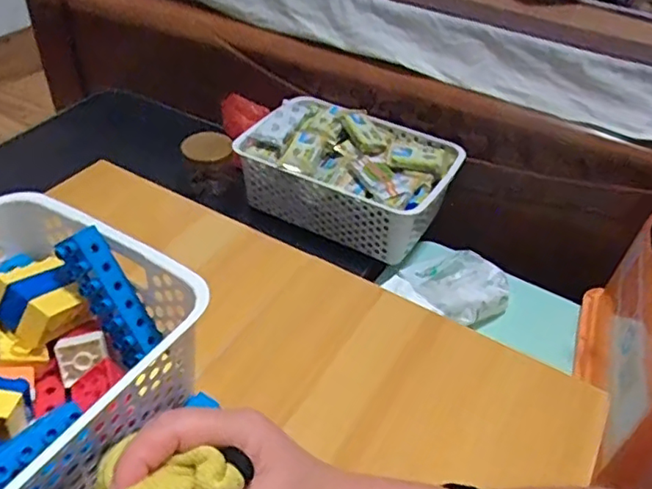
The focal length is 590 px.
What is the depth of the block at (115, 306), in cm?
43.8
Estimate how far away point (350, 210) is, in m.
0.86
